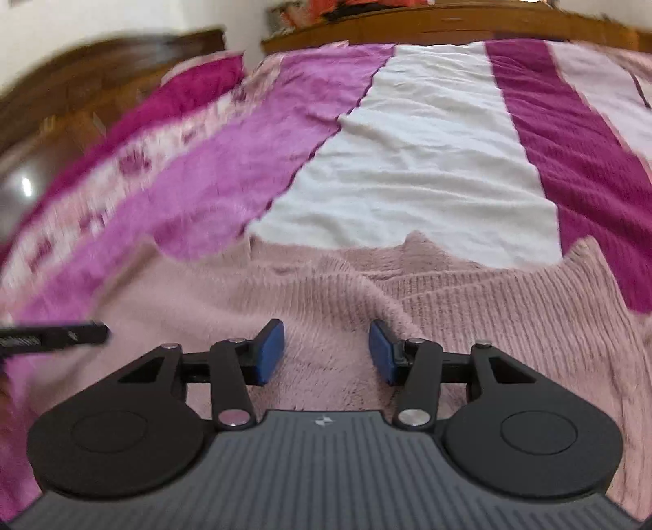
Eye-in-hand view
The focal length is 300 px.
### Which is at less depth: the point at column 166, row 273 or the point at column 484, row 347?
the point at column 484, row 347

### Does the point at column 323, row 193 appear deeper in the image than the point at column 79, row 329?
yes

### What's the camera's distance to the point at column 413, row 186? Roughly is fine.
approximately 28cm

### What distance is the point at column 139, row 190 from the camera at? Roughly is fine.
approximately 56cm

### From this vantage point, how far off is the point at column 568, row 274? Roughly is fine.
approximately 15cm

